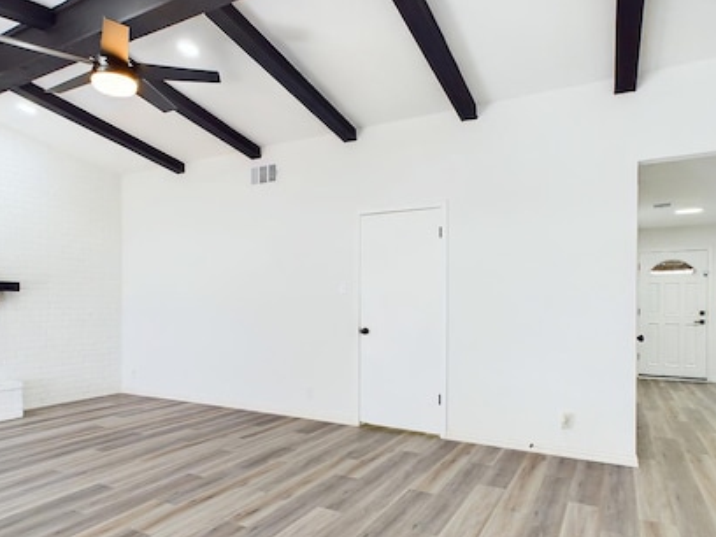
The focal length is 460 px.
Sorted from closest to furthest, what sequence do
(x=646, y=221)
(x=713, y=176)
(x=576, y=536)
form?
(x=576, y=536), (x=713, y=176), (x=646, y=221)

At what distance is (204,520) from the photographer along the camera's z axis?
2577 millimetres

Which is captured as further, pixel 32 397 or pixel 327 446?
pixel 32 397

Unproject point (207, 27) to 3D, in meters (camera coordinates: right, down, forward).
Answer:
(-1.14, -1.82, 3.68)

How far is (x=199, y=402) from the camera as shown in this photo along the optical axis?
18.7ft

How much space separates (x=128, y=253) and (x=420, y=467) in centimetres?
510

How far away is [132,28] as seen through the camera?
322 centimetres

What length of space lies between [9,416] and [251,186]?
12.0ft

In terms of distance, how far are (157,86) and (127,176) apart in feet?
11.7

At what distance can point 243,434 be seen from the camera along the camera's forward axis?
4.33 m

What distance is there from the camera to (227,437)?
4212 mm

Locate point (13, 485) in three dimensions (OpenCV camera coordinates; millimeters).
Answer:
(-2385, 1506, 3086)

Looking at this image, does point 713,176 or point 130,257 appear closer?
point 713,176

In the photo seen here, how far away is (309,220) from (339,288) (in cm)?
83

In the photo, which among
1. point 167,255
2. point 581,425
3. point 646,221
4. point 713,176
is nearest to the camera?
point 581,425

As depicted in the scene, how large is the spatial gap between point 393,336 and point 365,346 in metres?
0.33

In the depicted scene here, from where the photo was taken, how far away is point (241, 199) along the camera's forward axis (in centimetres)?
558

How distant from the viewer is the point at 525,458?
3.66 meters

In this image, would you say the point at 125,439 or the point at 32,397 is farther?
the point at 32,397

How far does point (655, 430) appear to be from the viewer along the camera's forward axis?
4454 millimetres

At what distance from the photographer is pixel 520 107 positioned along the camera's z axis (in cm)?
409

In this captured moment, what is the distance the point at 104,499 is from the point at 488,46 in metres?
4.09

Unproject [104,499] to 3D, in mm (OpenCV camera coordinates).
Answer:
(-1624, 1484, 2851)
